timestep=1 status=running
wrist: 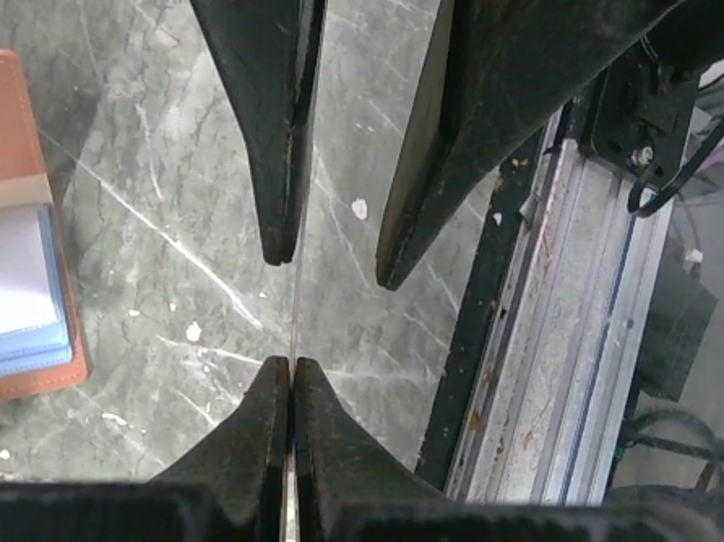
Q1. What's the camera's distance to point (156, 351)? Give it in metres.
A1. 0.286 m, roughly.

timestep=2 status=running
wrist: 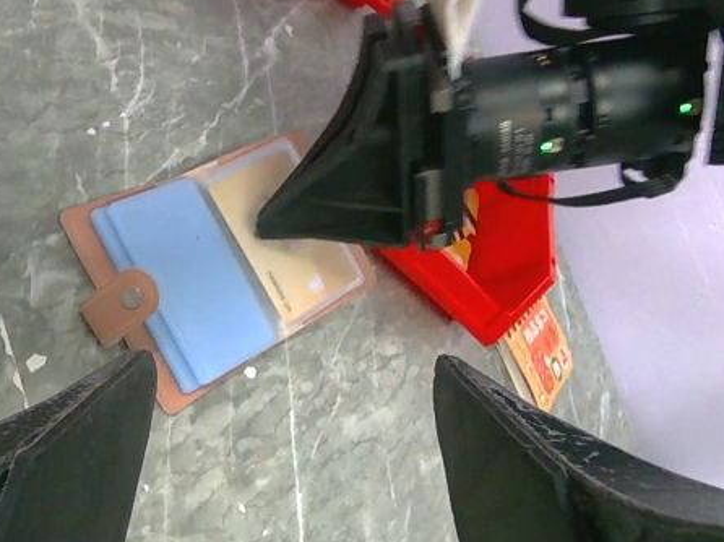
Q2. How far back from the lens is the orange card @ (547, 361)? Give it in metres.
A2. It's about 0.568 m away.

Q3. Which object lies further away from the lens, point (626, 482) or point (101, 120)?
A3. point (101, 120)

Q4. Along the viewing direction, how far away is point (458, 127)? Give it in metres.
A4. 0.268 m or so.

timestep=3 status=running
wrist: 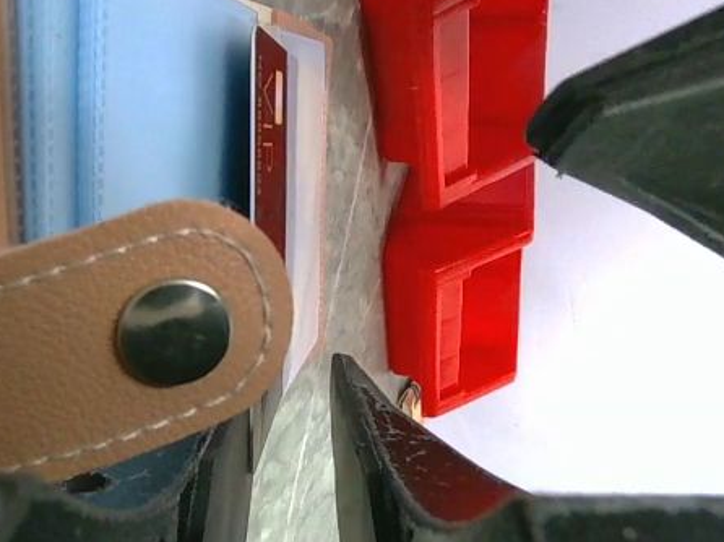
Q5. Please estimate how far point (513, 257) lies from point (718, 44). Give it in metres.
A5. Approximately 0.396 m.

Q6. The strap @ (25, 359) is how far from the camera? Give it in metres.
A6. About 0.056 m.

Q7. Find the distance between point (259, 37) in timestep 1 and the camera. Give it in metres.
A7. It's 0.082 m away.

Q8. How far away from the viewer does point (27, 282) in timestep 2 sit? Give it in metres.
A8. Looks like 0.254 m.

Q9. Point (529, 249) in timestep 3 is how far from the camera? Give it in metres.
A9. Somewhere near 0.724 m.

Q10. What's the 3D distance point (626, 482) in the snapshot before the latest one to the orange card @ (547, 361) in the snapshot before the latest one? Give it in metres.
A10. About 0.508 m, straight-line.

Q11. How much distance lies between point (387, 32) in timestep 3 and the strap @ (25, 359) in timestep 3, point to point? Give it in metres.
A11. Best guess: 0.239 m.

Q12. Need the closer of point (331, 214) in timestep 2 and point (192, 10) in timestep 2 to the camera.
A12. Point (331, 214) in timestep 2, it seems.

